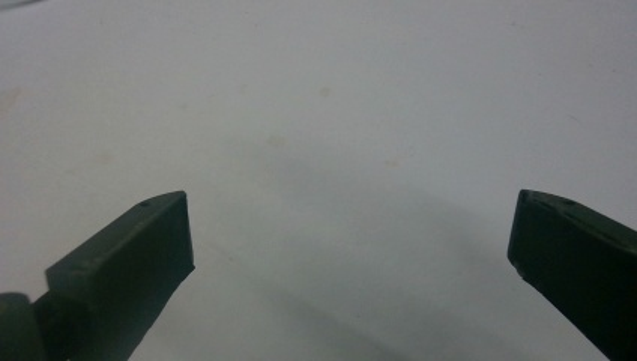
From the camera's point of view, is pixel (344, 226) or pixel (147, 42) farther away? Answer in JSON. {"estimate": "pixel (147, 42)"}
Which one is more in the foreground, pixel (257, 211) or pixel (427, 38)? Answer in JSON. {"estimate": "pixel (257, 211)"}
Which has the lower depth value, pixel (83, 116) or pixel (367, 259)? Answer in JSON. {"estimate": "pixel (367, 259)"}
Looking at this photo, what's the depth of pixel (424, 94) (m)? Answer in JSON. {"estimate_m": 0.184}
